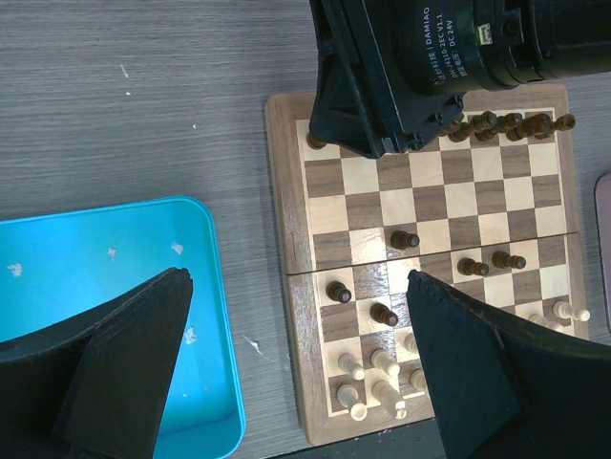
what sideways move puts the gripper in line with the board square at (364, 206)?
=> right: 52 millimeters
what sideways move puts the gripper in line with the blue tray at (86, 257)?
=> left: 165 millimeters
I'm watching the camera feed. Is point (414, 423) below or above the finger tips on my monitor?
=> below
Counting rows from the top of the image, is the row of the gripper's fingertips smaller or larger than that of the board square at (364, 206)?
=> larger
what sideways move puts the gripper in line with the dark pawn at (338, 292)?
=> right: 28 millimeters
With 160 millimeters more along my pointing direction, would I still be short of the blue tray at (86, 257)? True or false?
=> false
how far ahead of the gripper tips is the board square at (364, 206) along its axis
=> around 132 millimeters
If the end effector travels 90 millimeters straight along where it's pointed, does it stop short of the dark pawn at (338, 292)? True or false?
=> false
